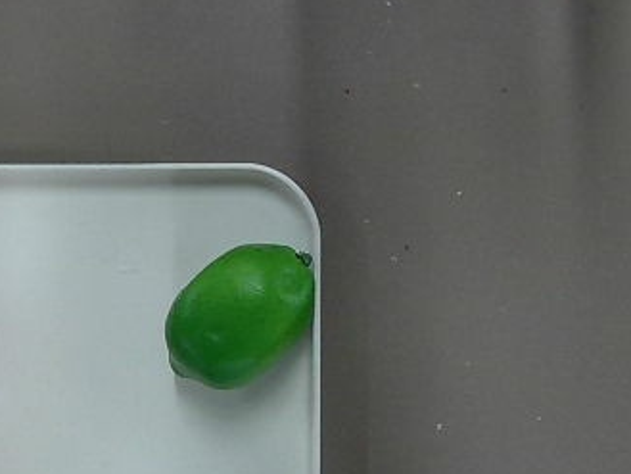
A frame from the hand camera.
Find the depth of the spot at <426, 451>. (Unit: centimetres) It's about 40.3 cm away.
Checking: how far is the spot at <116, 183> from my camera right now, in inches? Looks like 16.1 in.
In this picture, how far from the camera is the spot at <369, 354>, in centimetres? Approximately 40.4 cm.
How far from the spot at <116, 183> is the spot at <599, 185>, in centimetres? Somewhere around 21.8 cm.
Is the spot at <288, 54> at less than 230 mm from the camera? No.
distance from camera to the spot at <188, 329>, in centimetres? About 36.1 cm from the camera.
